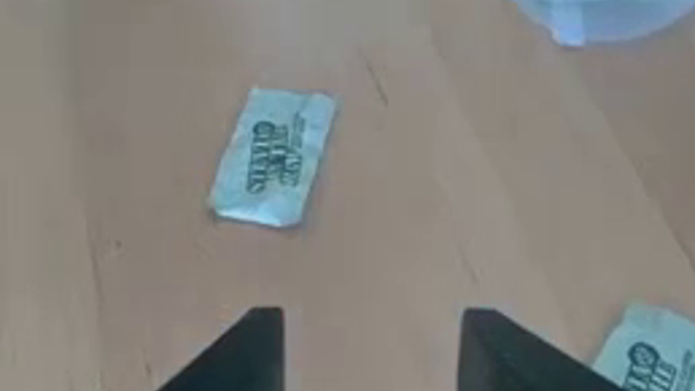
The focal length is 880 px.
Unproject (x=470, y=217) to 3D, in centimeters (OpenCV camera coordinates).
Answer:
(4.0, 0.7, 29.5)

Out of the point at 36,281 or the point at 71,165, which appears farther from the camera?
the point at 71,165

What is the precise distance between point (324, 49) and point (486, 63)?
6.2cm

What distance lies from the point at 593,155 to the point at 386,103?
0.08 m

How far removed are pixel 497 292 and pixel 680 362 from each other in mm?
57

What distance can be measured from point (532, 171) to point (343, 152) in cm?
6.6

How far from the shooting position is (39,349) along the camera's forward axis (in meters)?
0.27

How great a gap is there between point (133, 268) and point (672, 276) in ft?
0.57

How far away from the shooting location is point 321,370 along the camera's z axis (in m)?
0.26

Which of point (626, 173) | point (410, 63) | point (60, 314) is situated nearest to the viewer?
point (60, 314)

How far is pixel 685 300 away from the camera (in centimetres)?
27.7

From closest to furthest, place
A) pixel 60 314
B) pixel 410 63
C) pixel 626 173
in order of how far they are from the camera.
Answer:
pixel 60 314, pixel 626 173, pixel 410 63

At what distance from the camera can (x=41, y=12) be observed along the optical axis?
1.165 feet

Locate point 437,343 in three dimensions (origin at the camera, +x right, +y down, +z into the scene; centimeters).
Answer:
(2.7, 4.5, 26.8)

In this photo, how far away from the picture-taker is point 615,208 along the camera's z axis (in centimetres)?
29.7

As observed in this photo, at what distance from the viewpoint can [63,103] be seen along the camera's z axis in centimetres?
32.5

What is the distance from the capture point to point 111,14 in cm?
35.4

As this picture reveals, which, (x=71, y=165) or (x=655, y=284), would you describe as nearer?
(x=655, y=284)

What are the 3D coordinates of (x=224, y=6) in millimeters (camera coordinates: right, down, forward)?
(-51, -77, 355)

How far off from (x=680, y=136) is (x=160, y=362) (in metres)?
0.20

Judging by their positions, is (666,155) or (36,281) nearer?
(36,281)

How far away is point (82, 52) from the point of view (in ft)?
1.12

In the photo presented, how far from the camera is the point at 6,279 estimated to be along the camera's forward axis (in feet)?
0.92
